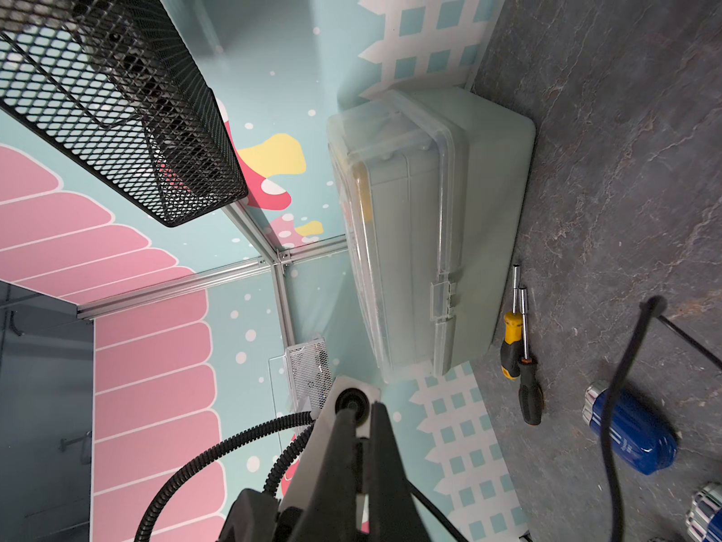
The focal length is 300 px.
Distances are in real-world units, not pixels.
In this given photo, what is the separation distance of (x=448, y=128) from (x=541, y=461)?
0.518 m

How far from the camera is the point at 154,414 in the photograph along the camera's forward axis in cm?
77.2

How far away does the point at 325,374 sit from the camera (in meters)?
0.654

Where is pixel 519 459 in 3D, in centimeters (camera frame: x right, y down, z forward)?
(30.3, 33.4, 59.1)

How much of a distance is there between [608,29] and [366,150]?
0.219m

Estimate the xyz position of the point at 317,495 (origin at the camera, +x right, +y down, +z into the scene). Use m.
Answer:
(-0.009, 0.044, 0.065)

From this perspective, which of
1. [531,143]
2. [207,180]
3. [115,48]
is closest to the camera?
[115,48]

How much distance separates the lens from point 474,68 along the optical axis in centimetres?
42.9

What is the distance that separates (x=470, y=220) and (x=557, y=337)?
184mm

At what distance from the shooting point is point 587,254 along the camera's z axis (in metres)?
0.312

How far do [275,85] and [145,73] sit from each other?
0.258 m

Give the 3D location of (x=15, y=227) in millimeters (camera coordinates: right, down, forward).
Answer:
(-596, -70, 513)

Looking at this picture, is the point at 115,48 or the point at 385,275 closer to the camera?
the point at 115,48

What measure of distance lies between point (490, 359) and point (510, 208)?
13.25 inches

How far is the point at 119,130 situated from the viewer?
20.9 centimetres

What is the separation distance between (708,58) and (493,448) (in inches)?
30.13

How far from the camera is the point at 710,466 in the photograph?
0.250 metres

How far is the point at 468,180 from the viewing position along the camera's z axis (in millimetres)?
328

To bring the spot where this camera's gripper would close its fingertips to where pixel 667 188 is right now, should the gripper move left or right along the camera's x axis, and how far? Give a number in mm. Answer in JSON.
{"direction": "right", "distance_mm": 229}

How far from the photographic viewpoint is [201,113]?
234mm

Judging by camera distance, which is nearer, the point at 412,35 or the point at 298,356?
the point at 412,35

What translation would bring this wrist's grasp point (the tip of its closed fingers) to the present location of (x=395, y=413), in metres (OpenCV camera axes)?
(0.086, 0.282, 0.667)

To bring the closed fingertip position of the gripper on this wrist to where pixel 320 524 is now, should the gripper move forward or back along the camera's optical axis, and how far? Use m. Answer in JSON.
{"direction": "back", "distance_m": 0.037}

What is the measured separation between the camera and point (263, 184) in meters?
0.585

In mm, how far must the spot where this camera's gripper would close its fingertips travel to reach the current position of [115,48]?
223

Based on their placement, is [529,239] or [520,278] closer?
[529,239]

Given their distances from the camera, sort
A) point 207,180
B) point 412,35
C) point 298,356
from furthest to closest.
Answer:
1. point 298,356
2. point 412,35
3. point 207,180
